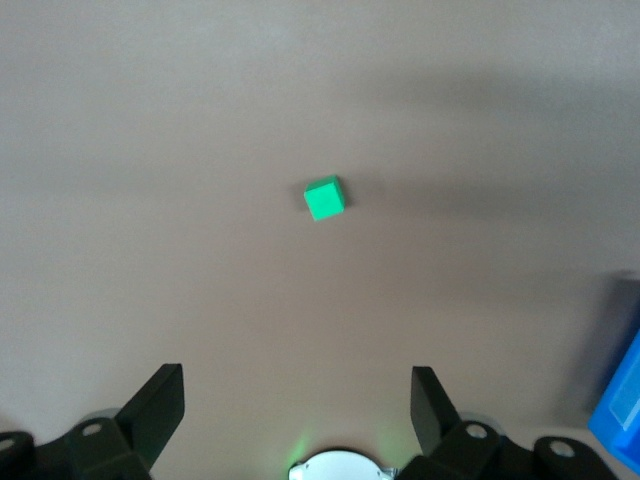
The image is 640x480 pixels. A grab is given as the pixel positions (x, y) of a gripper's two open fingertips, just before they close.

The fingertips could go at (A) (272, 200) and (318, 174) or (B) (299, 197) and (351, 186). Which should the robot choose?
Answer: B

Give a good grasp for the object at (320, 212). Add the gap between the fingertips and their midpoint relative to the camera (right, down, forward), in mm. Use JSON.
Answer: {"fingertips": [[303, 203], [349, 186]], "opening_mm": 58, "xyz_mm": [4, -57, 450]}

